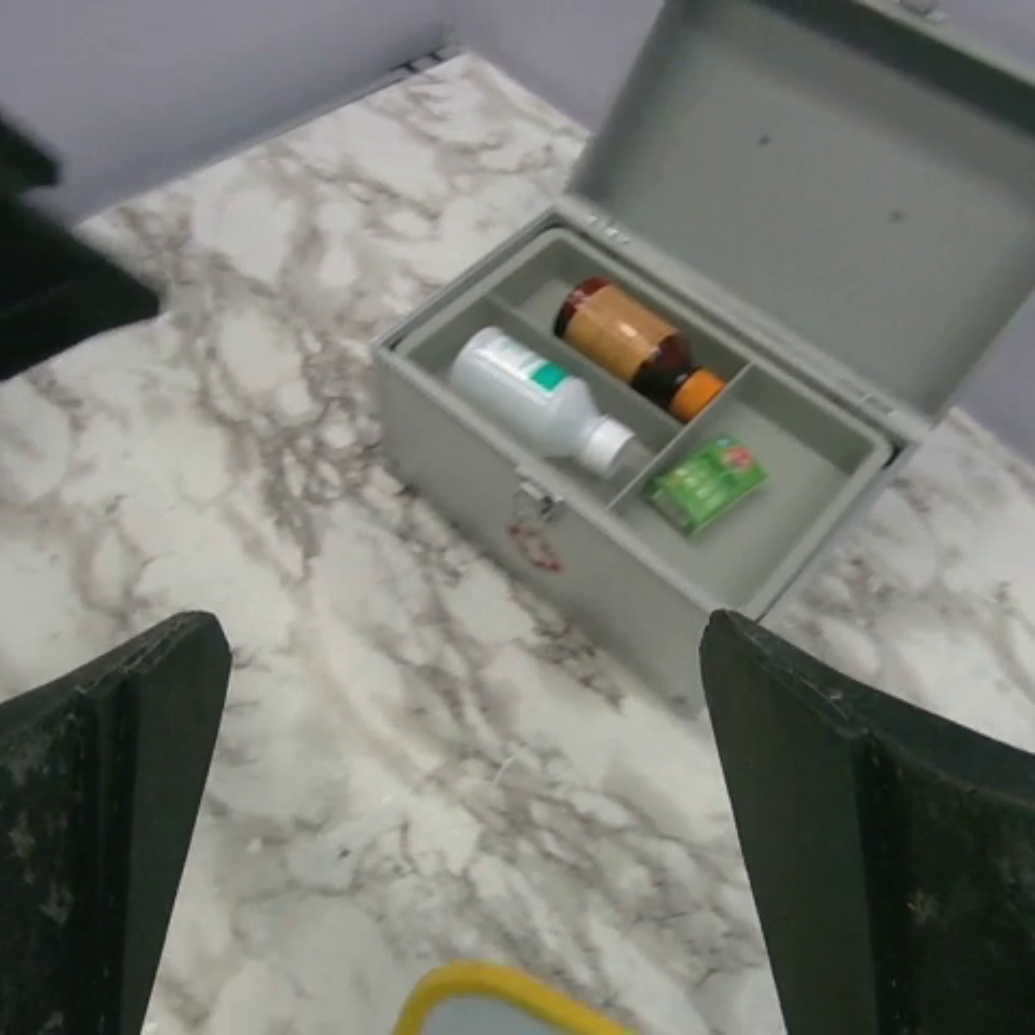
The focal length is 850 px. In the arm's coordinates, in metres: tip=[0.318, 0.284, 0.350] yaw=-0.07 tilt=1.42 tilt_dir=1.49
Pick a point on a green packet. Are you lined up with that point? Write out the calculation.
Green packet: at (723, 473)
Spot straight below the gripper: (447, 902)
Error right in the image ≈ 0.139 m
Error up in the image ≈ 0.193 m
Image right, in the arm's axes = (cos(yaw), sin(yaw)) = (cos(-0.07), sin(-0.07)) = (0.998, -0.070)
Image up, in the arm's axes = (-sin(yaw), cos(yaw)) = (0.070, 0.998)
Move = error right · image right + error up · image up = 0.139 · (0.998, -0.070) + 0.193 · (0.070, 0.998) = (0.152, 0.183) m
Target = tip + move = (0.318, 0.284) + (0.152, 0.183) = (0.470, 0.467) m
Length of the move = √(0.152² + 0.183²) = 0.238 m
Lined up (within 0.02 m)? 0.238 ≥ 0.02, so no
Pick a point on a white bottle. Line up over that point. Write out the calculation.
White bottle: at (544, 404)
Spot straight below the gripper: (447, 902)
Error right in the image ≈ 0.044 m
Error up in the image ≈ 0.219 m
Image right, in the arm's axes = (cos(yaw), sin(yaw)) = (cos(-0.07), sin(-0.07)) = (0.998, -0.070)
Image up, in the arm's axes = (-sin(yaw), cos(yaw)) = (0.070, 0.998)
Move = error right · image right + error up · image up = 0.044 · (0.998, -0.070) + 0.219 · (0.070, 0.998) = (0.059, 0.215) m
Target = tip + move = (0.318, 0.284) + (0.059, 0.215) = (0.377, 0.499) m
Length of the move = √(0.059² + 0.215²) = 0.223 m
Lined up before moving (within 0.02 m)? 0.223 ≥ 0.02, so no
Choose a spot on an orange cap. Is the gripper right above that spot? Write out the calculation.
Orange cap: at (704, 387)
Spot straight below the gripper: (447, 902)
Error right in the image ≈ 0.131 m
Error up in the image ≈ 0.238 m
Image right, in the arm's axes = (cos(yaw), sin(yaw)) = (cos(-0.07), sin(-0.07)) = (0.998, -0.070)
Image up, in the arm's axes = (-sin(yaw), cos(yaw)) = (0.070, 0.998)
Move = error right · image right + error up · image up = 0.131 · (0.998, -0.070) + 0.238 · (0.070, 0.998) = (0.147, 0.228) m
Target = tip + move = (0.318, 0.284) + (0.147, 0.228) = (0.465, 0.512) m
Length of the move = √(0.147² + 0.228²) = 0.271 m
Lined up (within 0.02 m)? 0.271 ≥ 0.02, so no
